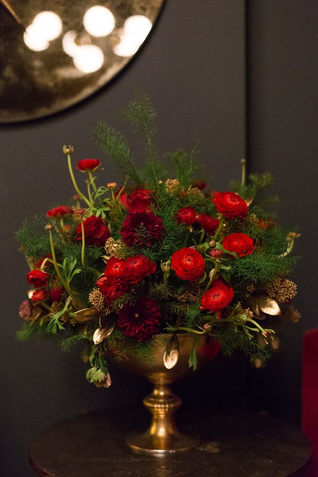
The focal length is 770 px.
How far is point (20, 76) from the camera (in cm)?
144.4
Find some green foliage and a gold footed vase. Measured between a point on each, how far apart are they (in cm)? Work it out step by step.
Green foliage: at (116, 150), depth ≈ 121.1 cm
Gold footed vase: at (164, 395), depth ≈ 123.7 cm
Offset across the image ≈ 39.5 cm
Depth offset = 123.7 − 121.1 = 2.6 cm
Distance = √(offset across the image² + depth offset²) = √(39.5² + 2.6²) = 39.6 cm
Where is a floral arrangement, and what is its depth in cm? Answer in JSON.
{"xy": [155, 257], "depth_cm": 112.0}
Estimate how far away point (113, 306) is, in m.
1.116
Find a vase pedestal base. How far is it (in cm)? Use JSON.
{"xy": [161, 443], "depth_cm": 121.4}
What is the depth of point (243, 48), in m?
1.539
